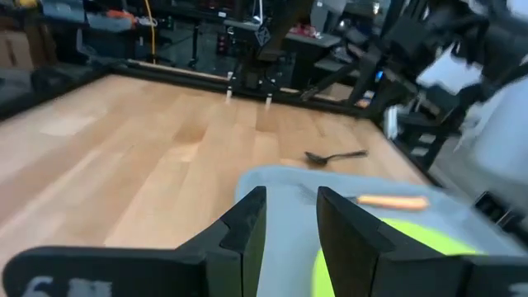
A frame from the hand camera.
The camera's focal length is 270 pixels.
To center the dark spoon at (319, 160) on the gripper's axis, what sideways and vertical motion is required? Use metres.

Right: 0.085 m, down: 0.126 m

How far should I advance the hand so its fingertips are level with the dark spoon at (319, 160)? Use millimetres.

Approximately 355 mm

